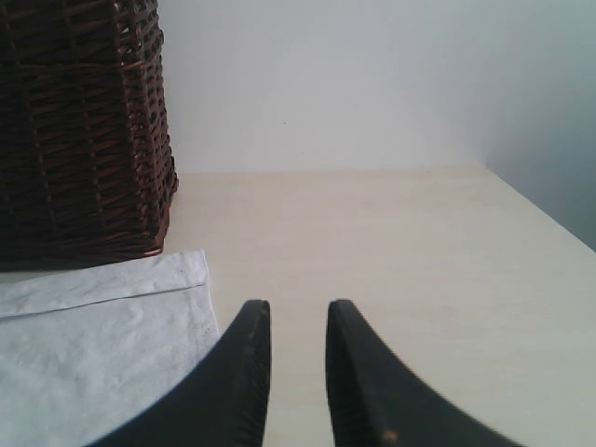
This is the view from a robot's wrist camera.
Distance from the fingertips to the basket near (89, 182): 0.371m.
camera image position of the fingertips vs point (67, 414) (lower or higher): Higher.
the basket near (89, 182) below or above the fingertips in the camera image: Above.
